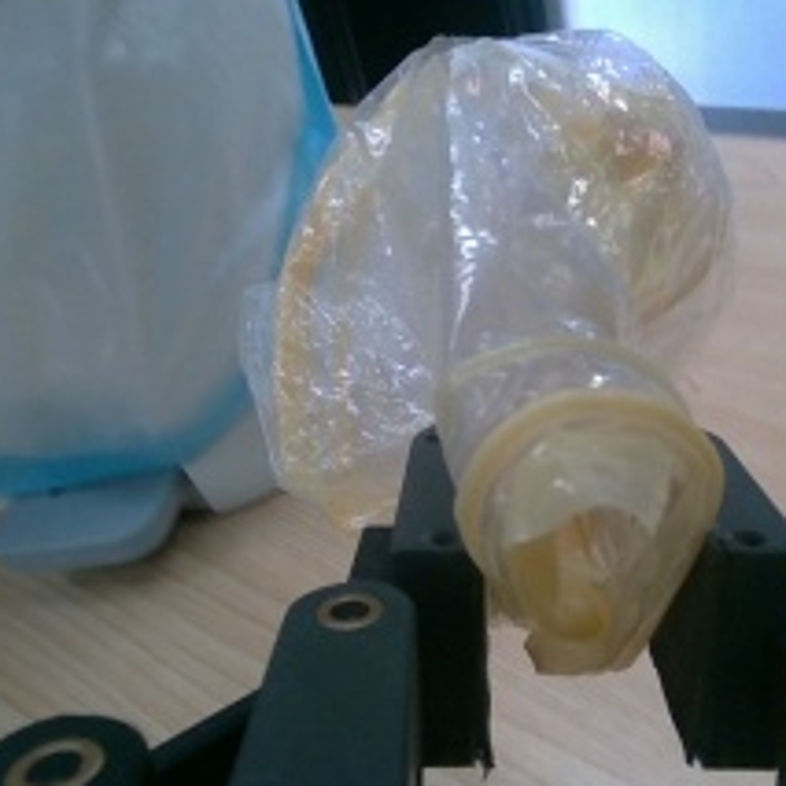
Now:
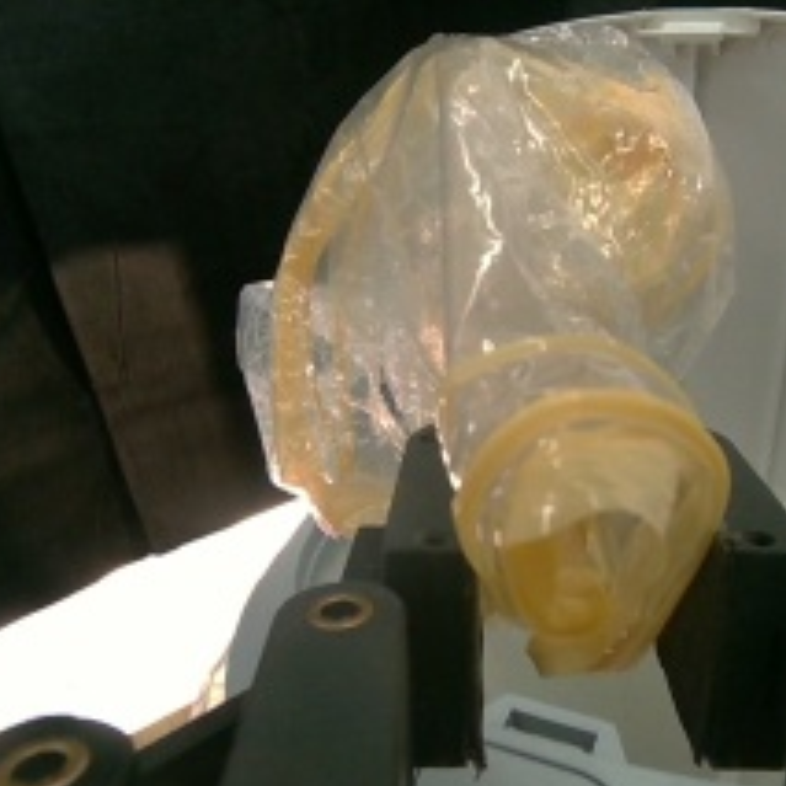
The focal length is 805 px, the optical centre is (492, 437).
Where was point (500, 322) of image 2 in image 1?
moved
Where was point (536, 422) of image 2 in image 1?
moved
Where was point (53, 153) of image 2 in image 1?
out of view
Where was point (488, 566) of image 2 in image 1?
moved
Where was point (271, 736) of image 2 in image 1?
on the gripper
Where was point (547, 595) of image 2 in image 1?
moved
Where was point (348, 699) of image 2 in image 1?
on the gripper
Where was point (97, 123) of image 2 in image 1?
out of view
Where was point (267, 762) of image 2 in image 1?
on the gripper
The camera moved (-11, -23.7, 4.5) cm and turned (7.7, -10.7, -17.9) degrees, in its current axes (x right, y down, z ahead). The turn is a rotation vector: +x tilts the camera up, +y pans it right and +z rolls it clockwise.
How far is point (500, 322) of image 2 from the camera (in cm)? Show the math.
Same point in image 1: it moved, so can't triangulate
Depth ≈ 9.1 cm
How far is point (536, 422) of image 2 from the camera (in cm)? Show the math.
Same point in image 1: it moved, so can't triangulate
Depth ≈ 7.8 cm
